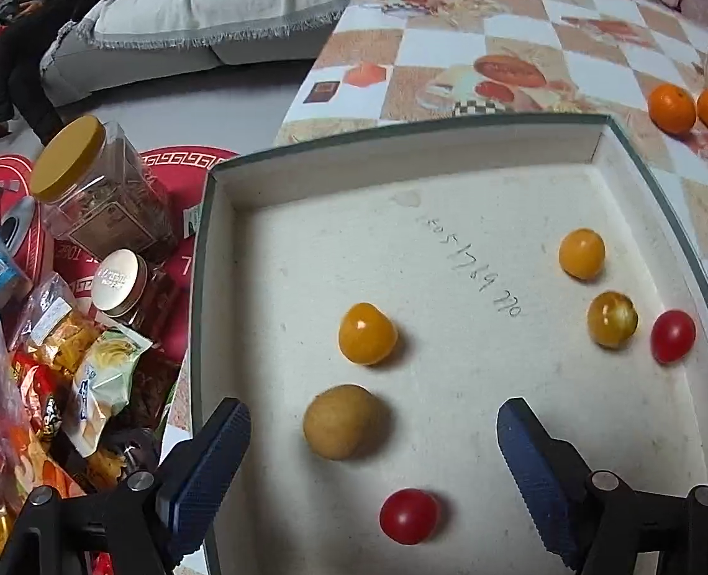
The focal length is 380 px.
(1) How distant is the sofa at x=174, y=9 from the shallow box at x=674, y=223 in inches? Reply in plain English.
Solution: About 47.1 inches.
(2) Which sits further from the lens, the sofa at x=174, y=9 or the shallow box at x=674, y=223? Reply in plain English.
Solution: The sofa sits farther back.
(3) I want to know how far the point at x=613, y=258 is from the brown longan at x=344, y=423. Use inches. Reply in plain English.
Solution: Close to 5.7 inches.
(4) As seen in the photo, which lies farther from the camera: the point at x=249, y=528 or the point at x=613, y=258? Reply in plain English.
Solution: The point at x=613, y=258, by depth.
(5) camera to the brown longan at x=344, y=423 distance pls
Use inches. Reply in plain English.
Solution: 4.7 inches from the camera.
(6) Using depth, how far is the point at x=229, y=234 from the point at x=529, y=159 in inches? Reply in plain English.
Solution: My estimate is 6.2 inches.
